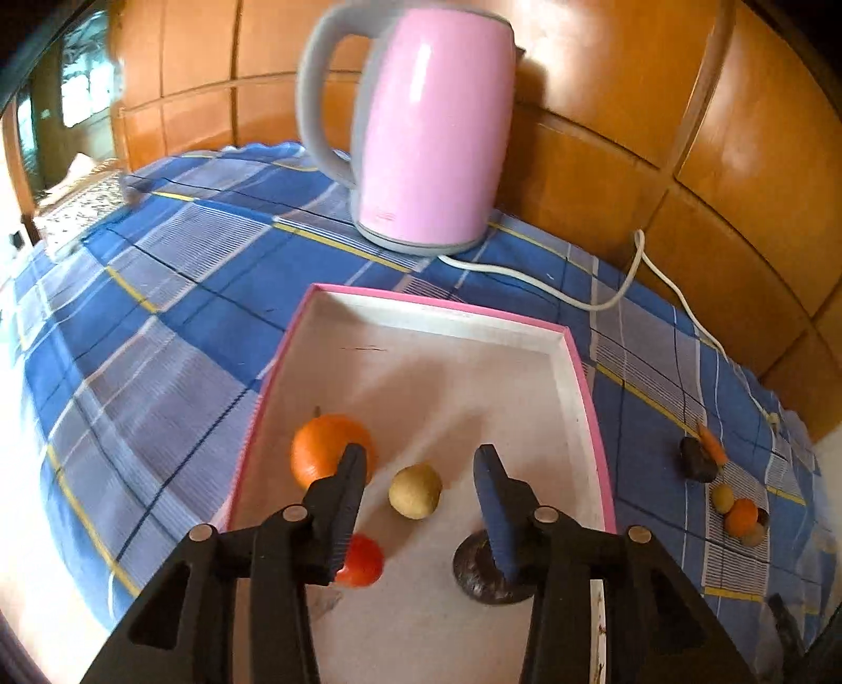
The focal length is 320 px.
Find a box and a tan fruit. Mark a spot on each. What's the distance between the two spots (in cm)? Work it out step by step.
Box: at (574, 363), depth ~ 20.4 cm
Tan fruit: at (414, 491), depth ~ 13.9 cm
Gap across the image ~ 12.3 cm
Depth gap = 20.4 - 13.9 = 6.5 cm
Distance = sqrt(gap across the image**2 + depth gap**2) = sqrt(12.3**2 + 6.5**2) = 13.9 cm
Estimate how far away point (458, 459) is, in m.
0.177
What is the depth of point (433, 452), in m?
0.177
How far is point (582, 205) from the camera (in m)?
0.350
